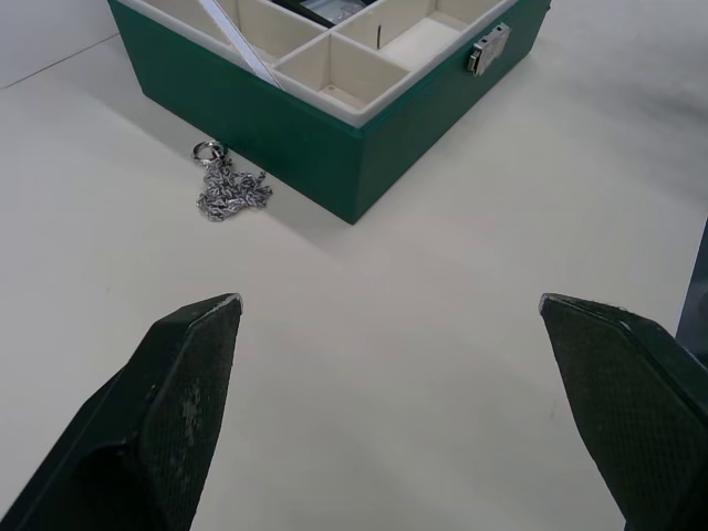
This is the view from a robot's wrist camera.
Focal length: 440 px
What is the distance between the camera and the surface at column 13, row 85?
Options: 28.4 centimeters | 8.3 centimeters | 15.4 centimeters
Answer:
28.4 centimeters
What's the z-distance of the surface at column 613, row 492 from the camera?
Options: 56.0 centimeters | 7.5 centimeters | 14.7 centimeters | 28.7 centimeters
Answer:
7.5 centimeters
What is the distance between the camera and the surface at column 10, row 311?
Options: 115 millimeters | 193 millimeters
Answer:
193 millimeters
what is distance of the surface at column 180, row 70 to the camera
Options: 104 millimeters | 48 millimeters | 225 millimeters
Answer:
225 millimeters
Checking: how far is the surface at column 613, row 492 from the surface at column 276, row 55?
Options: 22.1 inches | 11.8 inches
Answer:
11.8 inches
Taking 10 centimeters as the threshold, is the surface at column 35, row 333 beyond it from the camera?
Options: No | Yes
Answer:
Yes
